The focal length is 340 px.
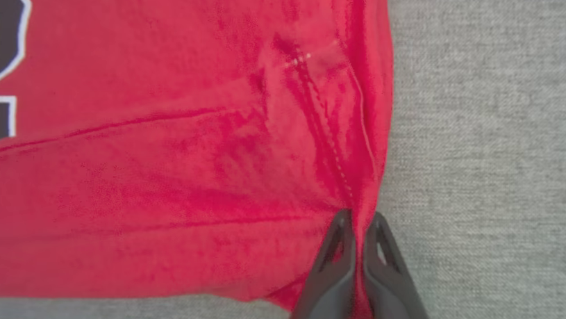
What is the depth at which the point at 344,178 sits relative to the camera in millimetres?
108

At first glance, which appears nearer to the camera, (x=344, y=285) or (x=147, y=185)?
(x=344, y=285)

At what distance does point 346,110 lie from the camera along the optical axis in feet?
0.360

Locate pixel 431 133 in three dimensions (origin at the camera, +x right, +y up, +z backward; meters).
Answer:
(0.047, 0.009, -0.104)

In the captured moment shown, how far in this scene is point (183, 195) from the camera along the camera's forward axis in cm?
12.4

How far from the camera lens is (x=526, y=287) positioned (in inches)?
3.54

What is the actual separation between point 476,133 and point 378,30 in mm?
46

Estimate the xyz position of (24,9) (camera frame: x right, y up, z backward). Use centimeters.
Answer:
(-10.0, 5.9, -15.3)

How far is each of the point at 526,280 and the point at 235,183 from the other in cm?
9.7

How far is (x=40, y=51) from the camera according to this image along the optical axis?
14.9 centimetres

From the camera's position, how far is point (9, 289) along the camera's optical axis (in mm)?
140

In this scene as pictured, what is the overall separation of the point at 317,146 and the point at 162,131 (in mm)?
55

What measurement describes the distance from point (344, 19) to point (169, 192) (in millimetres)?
83

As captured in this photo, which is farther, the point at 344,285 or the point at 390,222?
the point at 390,222

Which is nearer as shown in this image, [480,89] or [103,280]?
[480,89]

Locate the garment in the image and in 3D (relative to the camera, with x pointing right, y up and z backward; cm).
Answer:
(180,182), at (-3.4, -0.8, -12.4)

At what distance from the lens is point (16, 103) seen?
0.489ft

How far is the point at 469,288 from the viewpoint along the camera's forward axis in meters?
0.095
